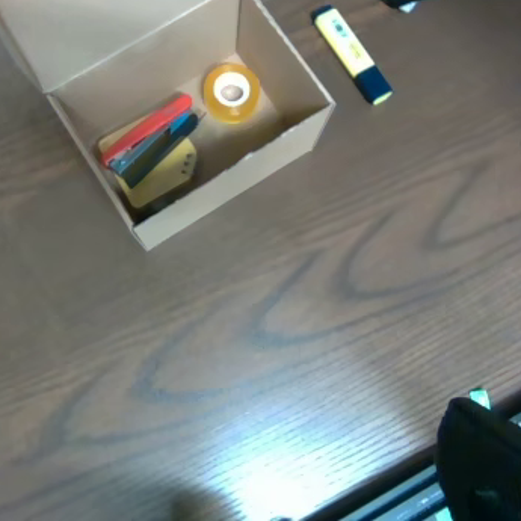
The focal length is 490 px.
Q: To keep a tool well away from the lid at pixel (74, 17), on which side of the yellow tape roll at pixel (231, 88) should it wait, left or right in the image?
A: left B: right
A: B: right
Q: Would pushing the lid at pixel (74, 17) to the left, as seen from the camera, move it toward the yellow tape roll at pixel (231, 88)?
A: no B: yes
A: A: no
